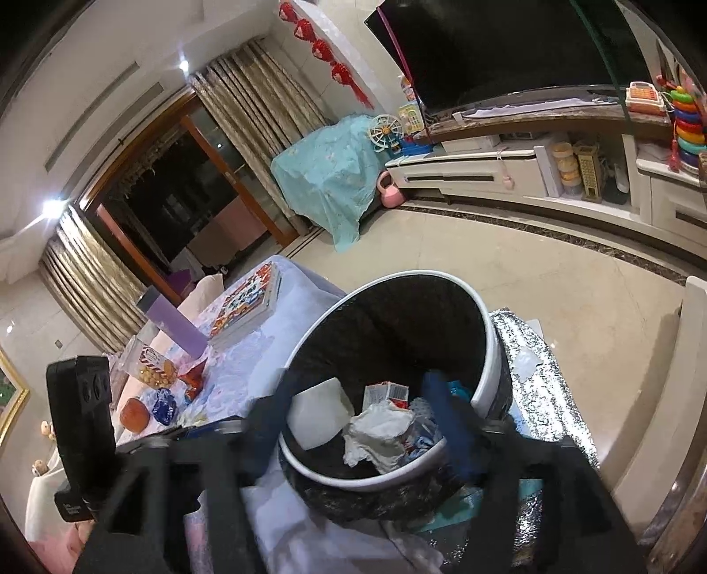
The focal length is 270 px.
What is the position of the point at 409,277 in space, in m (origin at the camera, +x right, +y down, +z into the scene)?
(0.047, -0.024, 0.253)

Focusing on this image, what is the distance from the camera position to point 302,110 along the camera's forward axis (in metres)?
2.180

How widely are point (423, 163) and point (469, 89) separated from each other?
52.5 centimetres

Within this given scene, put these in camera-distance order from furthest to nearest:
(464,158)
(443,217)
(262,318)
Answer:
(443,217) → (464,158) → (262,318)

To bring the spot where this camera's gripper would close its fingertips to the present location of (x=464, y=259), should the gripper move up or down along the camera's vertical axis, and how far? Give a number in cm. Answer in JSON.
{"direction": "up", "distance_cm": 21.7}

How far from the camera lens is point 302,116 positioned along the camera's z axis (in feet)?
7.261

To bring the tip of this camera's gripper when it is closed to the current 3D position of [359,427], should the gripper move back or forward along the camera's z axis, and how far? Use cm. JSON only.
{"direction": "forward", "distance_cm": 9.8}

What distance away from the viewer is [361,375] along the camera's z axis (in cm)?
30.6

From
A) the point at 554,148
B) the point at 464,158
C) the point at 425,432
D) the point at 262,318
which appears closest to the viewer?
the point at 425,432

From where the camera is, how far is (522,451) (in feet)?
0.202

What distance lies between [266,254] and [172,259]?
5.071 feet

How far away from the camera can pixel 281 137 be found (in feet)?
7.305

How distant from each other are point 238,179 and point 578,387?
297.1 centimetres

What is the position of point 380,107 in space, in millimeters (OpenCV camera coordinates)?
(148, -1403, 1576)

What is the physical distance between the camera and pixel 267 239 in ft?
11.535

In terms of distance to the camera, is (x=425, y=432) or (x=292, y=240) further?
(x=292, y=240)

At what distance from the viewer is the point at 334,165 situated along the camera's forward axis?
173.7cm

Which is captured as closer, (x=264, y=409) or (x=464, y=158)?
(x=264, y=409)

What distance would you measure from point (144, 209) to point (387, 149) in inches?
125.68

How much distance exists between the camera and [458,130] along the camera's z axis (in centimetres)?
96.6

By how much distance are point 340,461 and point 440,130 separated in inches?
53.91

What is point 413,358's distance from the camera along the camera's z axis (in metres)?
0.300

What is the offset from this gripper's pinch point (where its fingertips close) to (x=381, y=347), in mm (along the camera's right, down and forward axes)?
(23, 14, 173)

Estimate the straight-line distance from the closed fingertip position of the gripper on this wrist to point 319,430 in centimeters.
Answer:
11.9

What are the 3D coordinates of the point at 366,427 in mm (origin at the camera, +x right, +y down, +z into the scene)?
(6, 111, 226)

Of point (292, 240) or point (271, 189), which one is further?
point (292, 240)

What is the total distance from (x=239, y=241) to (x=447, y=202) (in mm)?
3022
